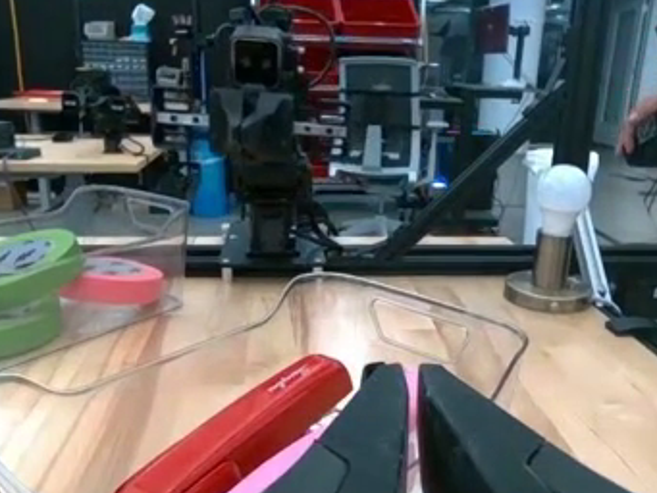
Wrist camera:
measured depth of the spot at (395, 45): 3.8 m.
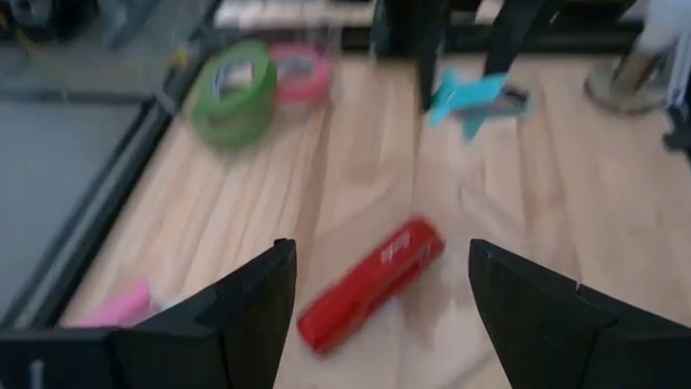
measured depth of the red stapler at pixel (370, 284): 0.3 m.
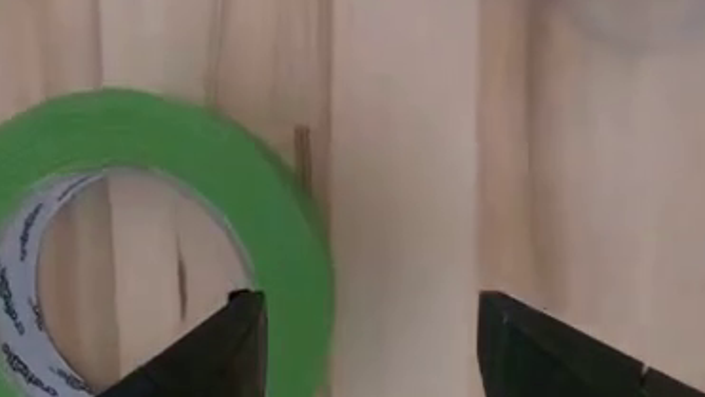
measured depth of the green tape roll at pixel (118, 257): 0.2 m.
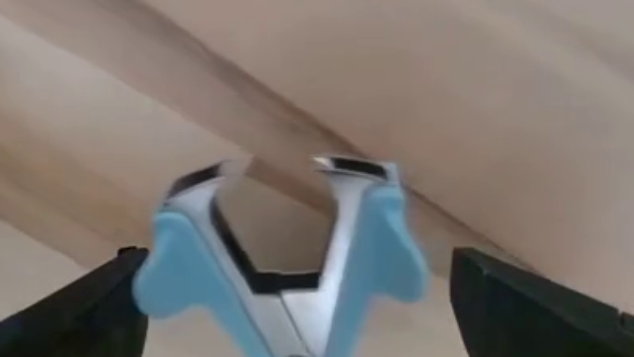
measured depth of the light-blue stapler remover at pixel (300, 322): 0.1 m.
